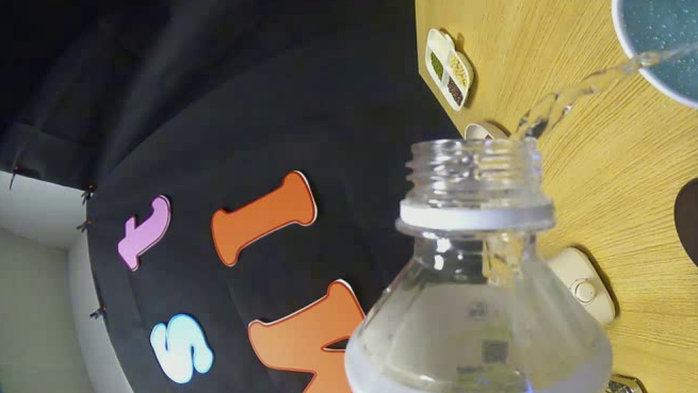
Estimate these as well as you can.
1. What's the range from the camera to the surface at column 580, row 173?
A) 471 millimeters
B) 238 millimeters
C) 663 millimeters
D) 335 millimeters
D
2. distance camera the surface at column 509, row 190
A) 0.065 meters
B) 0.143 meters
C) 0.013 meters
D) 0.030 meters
A
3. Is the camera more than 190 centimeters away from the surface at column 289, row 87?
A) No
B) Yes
A
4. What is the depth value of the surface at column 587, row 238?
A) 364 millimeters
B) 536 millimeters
A
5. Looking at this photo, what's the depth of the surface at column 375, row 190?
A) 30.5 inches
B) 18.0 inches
A
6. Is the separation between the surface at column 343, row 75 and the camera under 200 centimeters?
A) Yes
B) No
A
